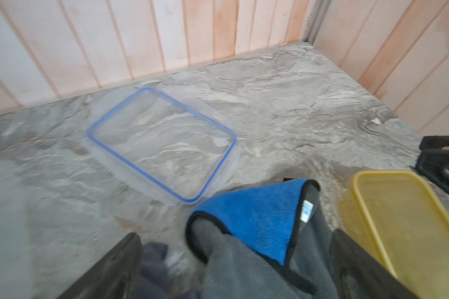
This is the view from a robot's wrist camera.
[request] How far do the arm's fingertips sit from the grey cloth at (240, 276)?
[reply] The gap from the gripper tips to the grey cloth at (240, 276) is around 163 mm.
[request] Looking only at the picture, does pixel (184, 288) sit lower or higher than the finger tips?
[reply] Pixel (184, 288) is lower in the picture.
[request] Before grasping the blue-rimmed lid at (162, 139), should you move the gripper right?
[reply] no
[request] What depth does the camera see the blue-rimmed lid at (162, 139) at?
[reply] The depth of the blue-rimmed lid at (162, 139) is 361 mm.
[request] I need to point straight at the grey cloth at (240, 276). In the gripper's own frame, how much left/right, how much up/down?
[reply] The in-plane displacement from the gripper axis to the grey cloth at (240, 276) amounts to 4 mm right and 150 mm down.
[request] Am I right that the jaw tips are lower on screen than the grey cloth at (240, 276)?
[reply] No.
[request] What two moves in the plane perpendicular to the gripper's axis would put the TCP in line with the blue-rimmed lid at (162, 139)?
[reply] The sideways and vertical offset from the gripper's axis to the blue-rimmed lid at (162, 139) is 132 mm left and 96 mm down.
